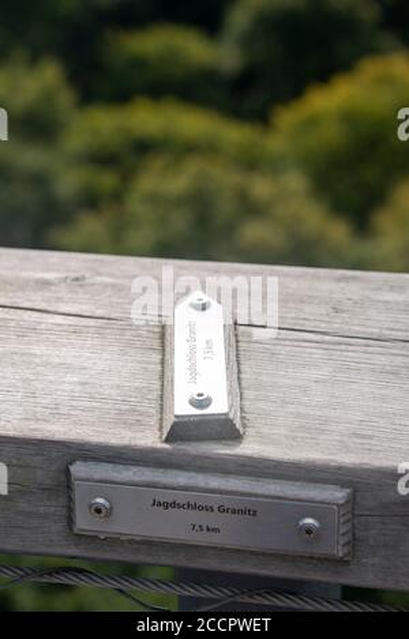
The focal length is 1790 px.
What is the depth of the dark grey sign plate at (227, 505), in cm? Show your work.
Edges: (70, 496), (351, 524)
Actual span ~ 12.7 cm
Apparent span = sqrt((351 - 70)**2 + (524 - 496)**2) = 282 px
Depth = focal length * actual span / apparent span = 1790 * 12.7 / 282 = 80.6 cm
